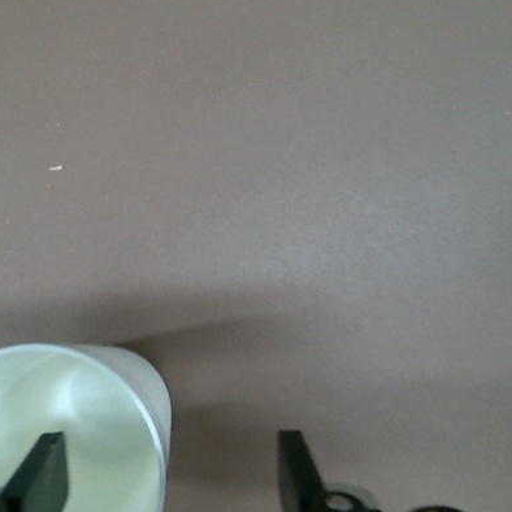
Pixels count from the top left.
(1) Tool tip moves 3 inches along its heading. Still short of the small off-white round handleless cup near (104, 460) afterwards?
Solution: Nope.
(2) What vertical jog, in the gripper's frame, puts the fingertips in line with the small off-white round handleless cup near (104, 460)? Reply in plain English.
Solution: The up/down move of the end effector in its own frame that lines it up with the small off-white round handleless cup near (104, 460) is 1.0 inches down.
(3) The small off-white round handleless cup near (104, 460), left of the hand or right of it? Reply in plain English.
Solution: To center on the small off-white round handleless cup near (104, 460), the arm must translate left.
